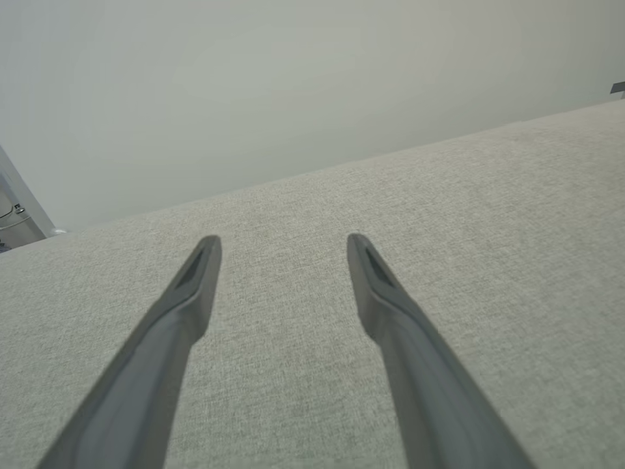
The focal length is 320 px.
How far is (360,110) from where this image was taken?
0.563 meters

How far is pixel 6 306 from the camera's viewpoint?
22.0 cm

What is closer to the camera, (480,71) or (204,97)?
(204,97)

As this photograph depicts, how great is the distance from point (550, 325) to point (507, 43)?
0.583 meters

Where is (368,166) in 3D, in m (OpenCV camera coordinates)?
(0.061, -0.075, 0.352)

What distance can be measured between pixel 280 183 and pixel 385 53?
0.329m

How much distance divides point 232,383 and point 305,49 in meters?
0.485

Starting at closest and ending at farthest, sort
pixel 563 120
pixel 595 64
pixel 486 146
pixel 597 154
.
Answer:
pixel 597 154
pixel 486 146
pixel 563 120
pixel 595 64

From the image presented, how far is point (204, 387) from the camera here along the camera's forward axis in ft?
0.513

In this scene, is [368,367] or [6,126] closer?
[368,367]

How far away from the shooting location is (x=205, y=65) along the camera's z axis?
454 millimetres

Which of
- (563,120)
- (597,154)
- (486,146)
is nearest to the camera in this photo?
(597,154)

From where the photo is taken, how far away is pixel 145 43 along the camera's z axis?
16.37 inches

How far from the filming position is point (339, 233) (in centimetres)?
24.3

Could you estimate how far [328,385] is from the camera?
0.153 metres

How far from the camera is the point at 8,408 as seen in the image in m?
0.153

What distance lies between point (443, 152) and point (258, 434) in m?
0.321

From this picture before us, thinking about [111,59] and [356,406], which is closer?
[356,406]

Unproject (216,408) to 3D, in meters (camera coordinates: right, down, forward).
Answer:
(-0.046, 0.083, 0.148)

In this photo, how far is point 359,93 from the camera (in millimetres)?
544

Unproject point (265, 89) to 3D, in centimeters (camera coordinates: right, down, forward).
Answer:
(-7.5, -23.5, 49.8)

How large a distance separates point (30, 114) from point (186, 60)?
261 mm

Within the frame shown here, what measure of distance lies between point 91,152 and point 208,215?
35.0 centimetres
